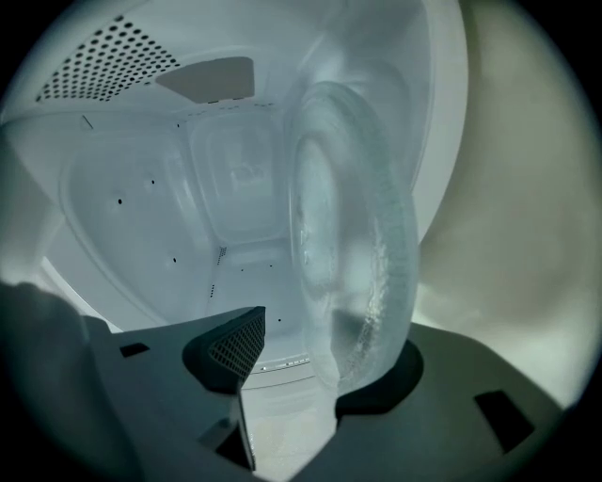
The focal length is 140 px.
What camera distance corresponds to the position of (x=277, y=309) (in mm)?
216

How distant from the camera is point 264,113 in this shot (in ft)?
0.66

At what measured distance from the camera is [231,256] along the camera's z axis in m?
0.31

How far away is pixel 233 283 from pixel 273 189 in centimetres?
20.7

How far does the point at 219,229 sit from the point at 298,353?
293 millimetres

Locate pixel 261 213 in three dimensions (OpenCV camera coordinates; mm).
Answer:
(-87, -60, 310)

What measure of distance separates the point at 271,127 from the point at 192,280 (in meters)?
0.30

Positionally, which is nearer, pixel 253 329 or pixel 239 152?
pixel 253 329

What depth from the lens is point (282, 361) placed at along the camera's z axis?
0.493 ft

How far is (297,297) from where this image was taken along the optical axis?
232 mm

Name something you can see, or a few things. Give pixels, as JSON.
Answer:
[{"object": "clear round glass turntable plate", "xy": [352, 236]}]

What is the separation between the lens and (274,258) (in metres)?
0.32

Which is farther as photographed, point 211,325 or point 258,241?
point 258,241

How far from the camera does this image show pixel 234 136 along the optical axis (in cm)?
21.0

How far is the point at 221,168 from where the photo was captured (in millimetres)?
237

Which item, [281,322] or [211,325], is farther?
[281,322]

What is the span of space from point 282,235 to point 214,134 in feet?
0.86

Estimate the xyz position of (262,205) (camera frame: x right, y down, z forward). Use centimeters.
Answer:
(-8.3, -7.5, 30.1)
